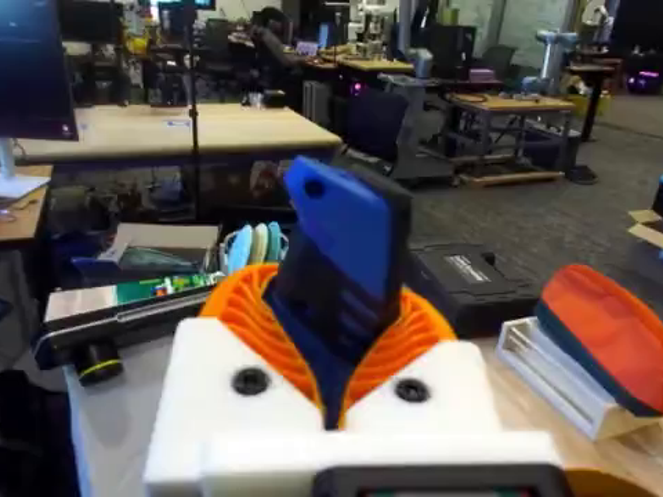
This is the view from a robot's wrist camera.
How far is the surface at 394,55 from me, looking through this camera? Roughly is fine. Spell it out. Four hundred seventy-seven centimetres
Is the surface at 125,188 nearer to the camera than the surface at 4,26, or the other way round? The surface at 4,26
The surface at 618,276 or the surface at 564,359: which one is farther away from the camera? The surface at 618,276
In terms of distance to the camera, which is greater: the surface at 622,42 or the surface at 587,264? The surface at 622,42
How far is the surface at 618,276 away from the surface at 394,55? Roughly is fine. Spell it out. Two hundred ninety centimetres
